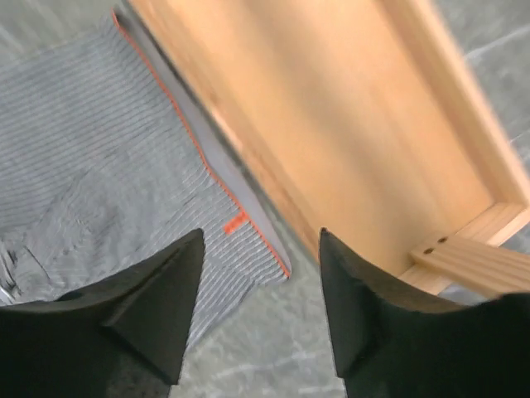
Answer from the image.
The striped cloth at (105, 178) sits 25.5 centimetres from the gripper's fingertips.
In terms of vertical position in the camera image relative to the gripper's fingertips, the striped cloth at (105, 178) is further up.
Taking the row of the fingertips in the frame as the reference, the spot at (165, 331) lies below it.
